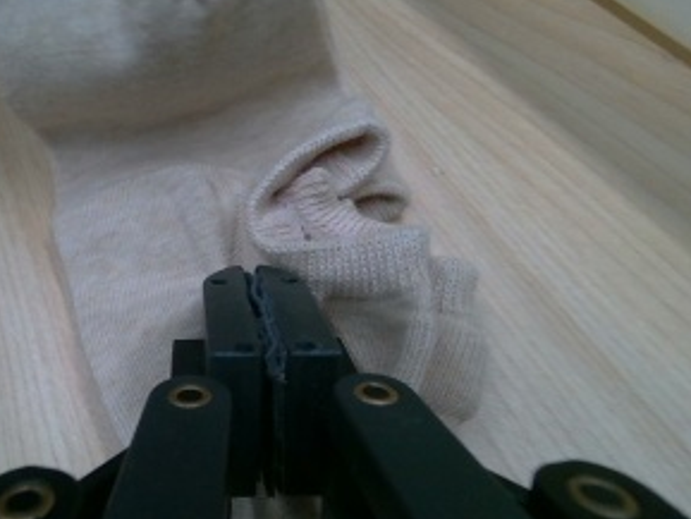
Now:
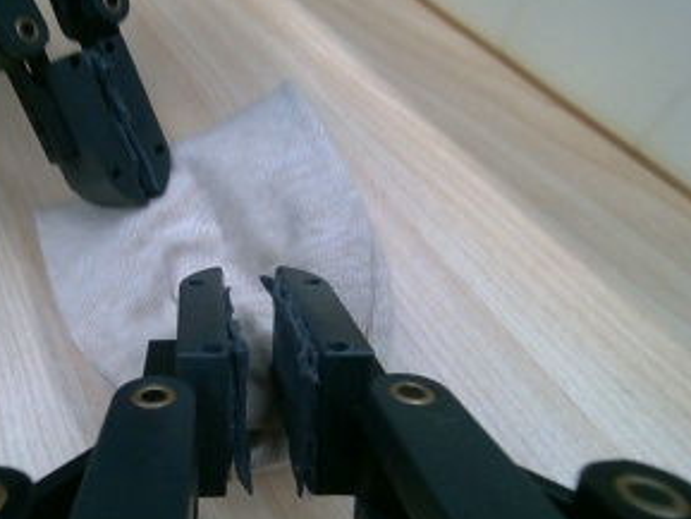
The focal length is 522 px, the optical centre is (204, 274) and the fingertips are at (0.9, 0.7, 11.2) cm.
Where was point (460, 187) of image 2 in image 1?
[541, 165]
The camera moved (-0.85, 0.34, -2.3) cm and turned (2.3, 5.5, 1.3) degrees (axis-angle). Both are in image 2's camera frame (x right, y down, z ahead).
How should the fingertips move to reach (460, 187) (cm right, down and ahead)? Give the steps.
In image 1: (541, 165)
Lens distortion: small
Without the rotation = (541, 165) rotated by (-2.3, -5.5, -1.3) degrees = (470, 185)
Parallax in x = 470 − 460 = 10 px
Pixels from centre = 470 − 204 = 266 px
Depth = (focal length × move right − pixels from centre × move ahead) ÷ parallax = (522 × (-0.85) − 266 × (-2.3)) ÷ 10 = (-443.7 − (-611.8)) ÷ 10 = 168.1 ÷ 10 = 16.8 cm
Right of the camera = (x − centre x) × depth ÷ focal length = (460 − 204) × 16.8 ÷ 522 = 8.2 cm
Down from the camera = (y − centre y) × depth ÷ focal length = (187 − 274) × 16.8 ÷ 522 = -2.8 cm
Offset = (right, down, depth) − fingertips = (8.2, -2.8, 16.8) − (0.9, 0.7, 11.2) = (7.3, -3.5, 5.6) cm
Would the fingertips close on that exact spot? no
